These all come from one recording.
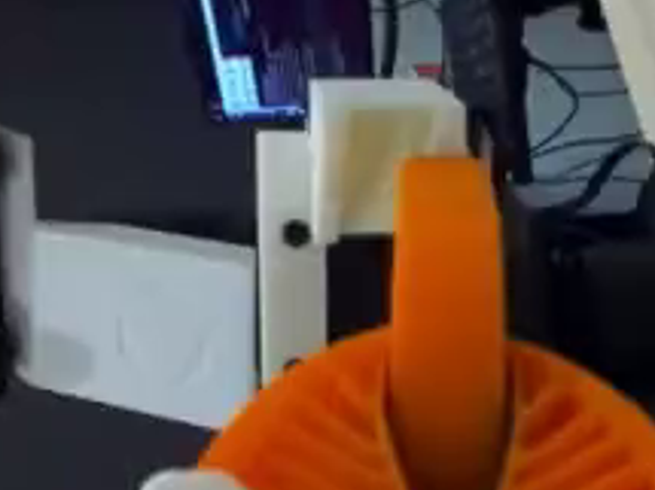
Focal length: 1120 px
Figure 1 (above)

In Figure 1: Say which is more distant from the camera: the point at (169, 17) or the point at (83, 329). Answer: The point at (169, 17)
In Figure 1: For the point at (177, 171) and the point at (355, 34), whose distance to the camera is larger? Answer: The point at (177, 171)
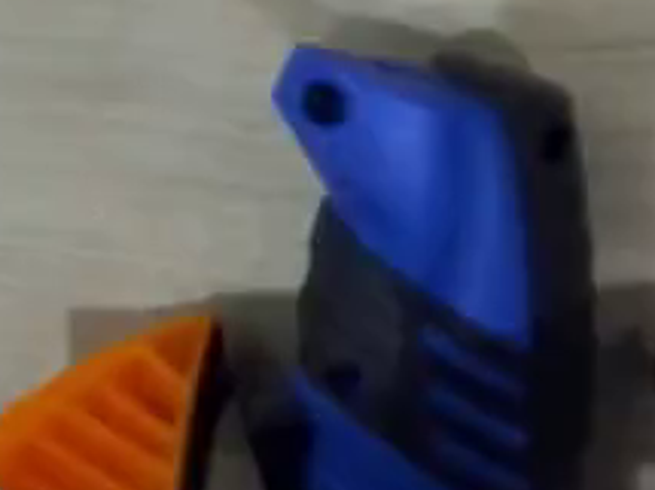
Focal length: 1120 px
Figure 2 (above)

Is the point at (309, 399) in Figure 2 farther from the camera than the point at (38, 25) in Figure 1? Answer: No
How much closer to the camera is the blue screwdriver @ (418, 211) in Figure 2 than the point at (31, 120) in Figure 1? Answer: 8.7 ft
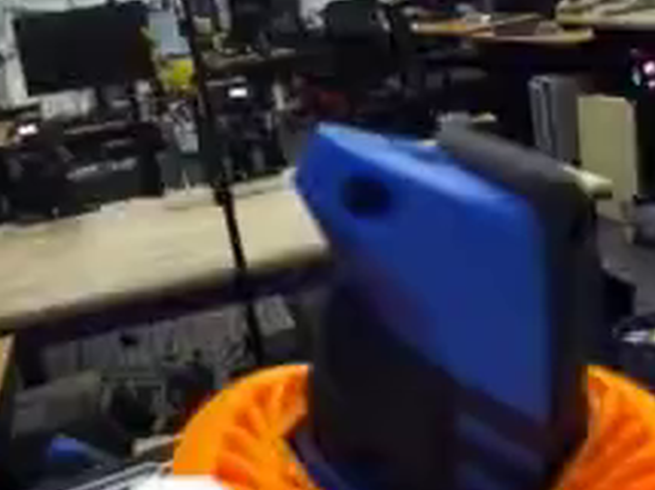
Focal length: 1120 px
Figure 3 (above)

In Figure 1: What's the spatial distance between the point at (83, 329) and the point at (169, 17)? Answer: 8.8 ft
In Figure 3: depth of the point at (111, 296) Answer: 6.5 ft
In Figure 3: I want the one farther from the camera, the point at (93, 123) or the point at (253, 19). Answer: The point at (253, 19)
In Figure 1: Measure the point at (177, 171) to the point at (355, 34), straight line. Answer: 2.7 ft
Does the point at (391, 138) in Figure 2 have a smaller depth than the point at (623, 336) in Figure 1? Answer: Yes
